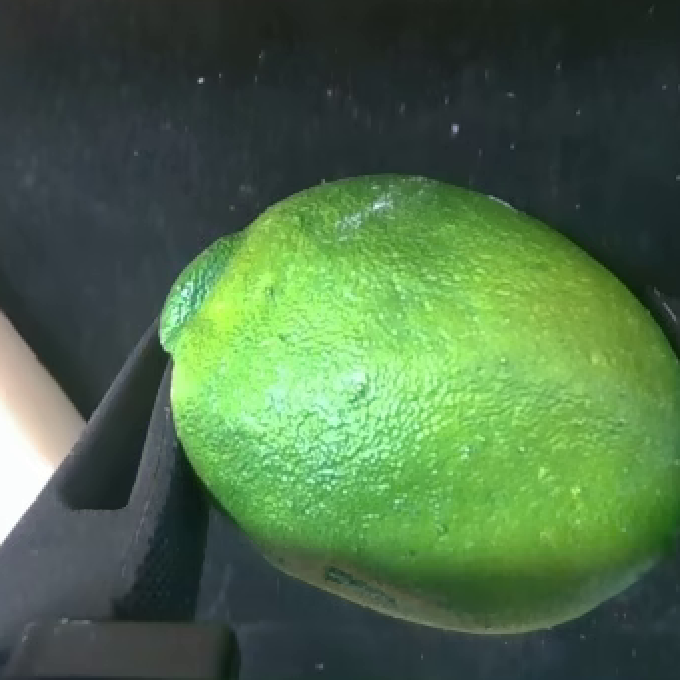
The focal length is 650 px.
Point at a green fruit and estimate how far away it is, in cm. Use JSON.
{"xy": [431, 395], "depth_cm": 7.8}
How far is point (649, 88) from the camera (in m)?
0.108
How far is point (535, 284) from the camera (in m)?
0.085
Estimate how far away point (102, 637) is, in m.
0.064
